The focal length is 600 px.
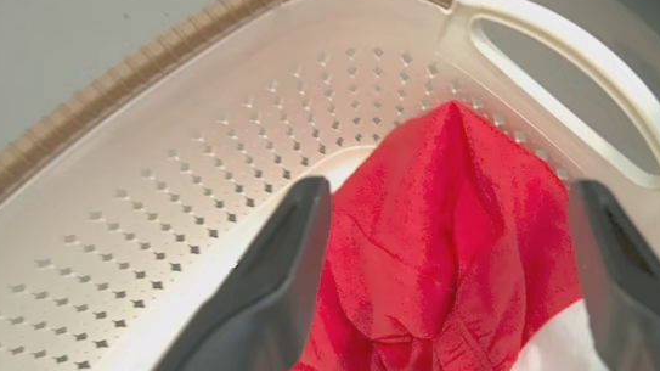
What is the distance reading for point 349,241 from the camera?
0.266 m

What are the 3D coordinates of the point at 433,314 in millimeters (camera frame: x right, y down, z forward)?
(44, 54, 248)

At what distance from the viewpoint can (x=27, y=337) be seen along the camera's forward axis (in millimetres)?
267

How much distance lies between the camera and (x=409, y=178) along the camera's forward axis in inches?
9.97

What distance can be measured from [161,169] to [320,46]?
8.3 cm

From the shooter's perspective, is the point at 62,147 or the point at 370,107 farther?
the point at 370,107

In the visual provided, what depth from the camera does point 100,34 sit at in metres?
0.394

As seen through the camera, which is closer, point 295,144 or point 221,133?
point 221,133

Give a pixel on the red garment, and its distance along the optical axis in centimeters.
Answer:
(444, 270), 25.1 centimeters

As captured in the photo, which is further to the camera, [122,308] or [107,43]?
[107,43]

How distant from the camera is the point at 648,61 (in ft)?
1.225

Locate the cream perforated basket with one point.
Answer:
(18, 149)

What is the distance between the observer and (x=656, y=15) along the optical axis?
1.258 feet

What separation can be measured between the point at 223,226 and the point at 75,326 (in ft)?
0.264

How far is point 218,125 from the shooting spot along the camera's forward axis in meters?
0.264

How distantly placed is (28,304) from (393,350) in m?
0.147

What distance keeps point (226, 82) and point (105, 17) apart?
0.192 meters

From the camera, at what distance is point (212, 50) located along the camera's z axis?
22.8 cm

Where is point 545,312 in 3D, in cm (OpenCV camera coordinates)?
(8.9, 5.3, 23.8)
